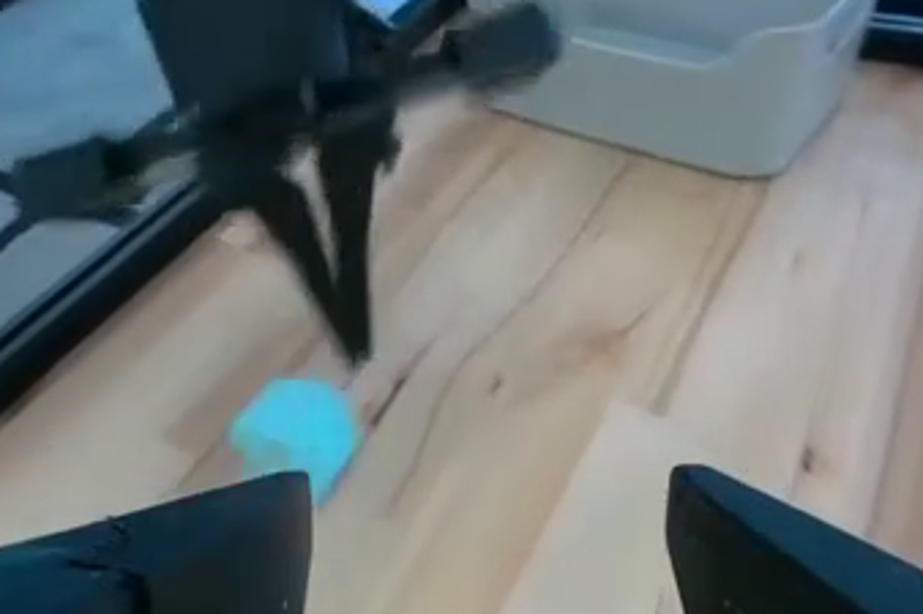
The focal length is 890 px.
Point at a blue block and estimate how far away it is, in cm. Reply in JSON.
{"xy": [296, 429], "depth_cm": 33.2}
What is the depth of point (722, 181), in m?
0.441
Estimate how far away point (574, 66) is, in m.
0.454
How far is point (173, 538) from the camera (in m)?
0.077
